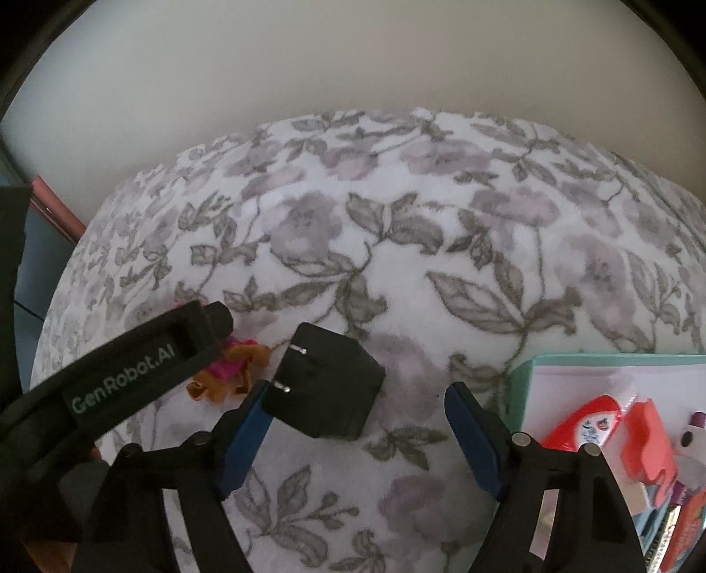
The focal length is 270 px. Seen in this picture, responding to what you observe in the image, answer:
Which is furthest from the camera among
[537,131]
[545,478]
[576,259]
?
[537,131]

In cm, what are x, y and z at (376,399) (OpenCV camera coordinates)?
(0.9, 4.4, 12.9)

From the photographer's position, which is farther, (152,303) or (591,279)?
(152,303)

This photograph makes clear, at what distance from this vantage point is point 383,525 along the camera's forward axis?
0.102 meters

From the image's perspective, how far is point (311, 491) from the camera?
4.57 inches

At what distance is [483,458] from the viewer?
6.8 centimetres

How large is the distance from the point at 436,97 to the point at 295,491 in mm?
396

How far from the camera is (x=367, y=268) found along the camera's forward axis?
0.161 meters

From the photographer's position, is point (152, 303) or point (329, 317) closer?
point (329, 317)

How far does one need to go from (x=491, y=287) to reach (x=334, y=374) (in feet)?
0.336

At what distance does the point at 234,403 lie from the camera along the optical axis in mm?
144

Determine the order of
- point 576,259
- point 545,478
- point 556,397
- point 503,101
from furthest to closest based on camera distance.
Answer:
1. point 503,101
2. point 576,259
3. point 556,397
4. point 545,478

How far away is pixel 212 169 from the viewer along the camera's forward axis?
0.900 ft

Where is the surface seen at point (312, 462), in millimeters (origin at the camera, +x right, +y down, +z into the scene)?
(-24, 78, 123)

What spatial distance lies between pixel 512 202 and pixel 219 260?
8.94 inches

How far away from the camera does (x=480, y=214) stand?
154mm

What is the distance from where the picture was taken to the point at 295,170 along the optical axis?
22.2 cm

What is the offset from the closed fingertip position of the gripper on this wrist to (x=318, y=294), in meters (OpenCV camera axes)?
(-0.025, -0.046, 0.032)

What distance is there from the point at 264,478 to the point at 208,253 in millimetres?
178

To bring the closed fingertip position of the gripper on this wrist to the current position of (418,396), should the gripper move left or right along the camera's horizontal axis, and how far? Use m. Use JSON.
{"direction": "right", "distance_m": 0.029}

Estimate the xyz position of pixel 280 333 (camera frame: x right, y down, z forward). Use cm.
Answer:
(-4.6, 1.3, 15.6)

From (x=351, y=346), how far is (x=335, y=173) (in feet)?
0.567

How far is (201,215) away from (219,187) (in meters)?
0.040

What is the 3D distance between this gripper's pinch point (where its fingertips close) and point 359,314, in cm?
4.0

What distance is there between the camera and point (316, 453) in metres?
0.124

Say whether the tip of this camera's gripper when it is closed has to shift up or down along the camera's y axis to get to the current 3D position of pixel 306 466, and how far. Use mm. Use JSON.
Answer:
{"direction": "down", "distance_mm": 44}

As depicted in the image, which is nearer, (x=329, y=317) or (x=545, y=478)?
(x=545, y=478)
